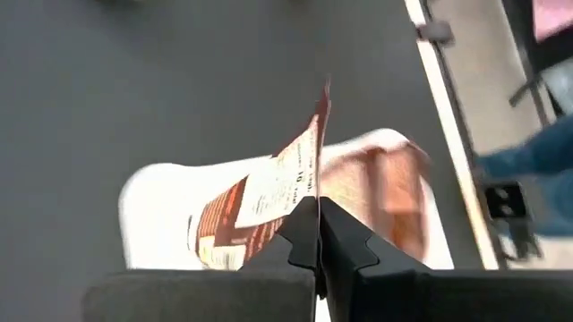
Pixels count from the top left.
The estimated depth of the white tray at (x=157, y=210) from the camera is 22.7 centimetres.
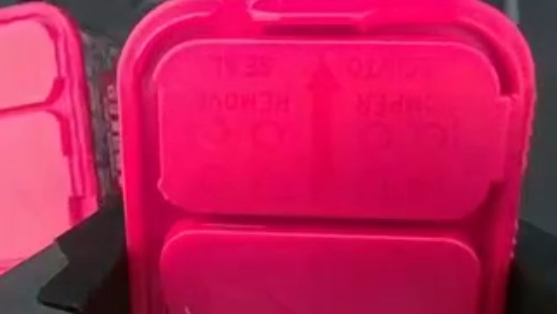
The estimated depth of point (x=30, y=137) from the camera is 12.7 centimetres.
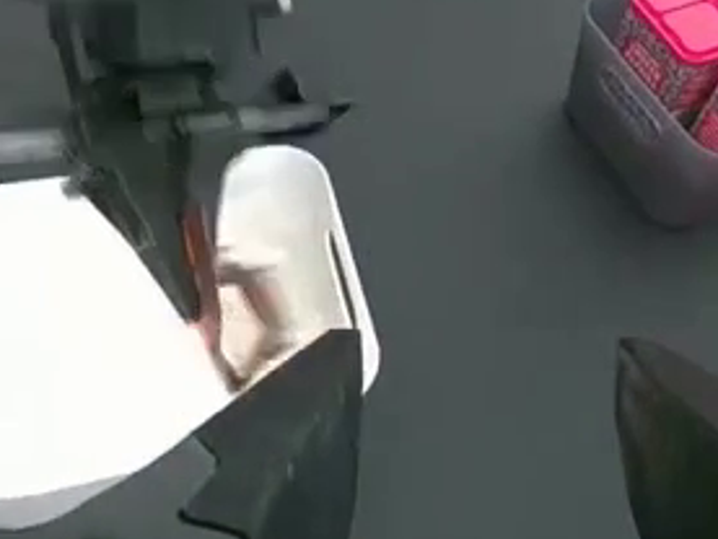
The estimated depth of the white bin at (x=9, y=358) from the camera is 42.1 centimetres.
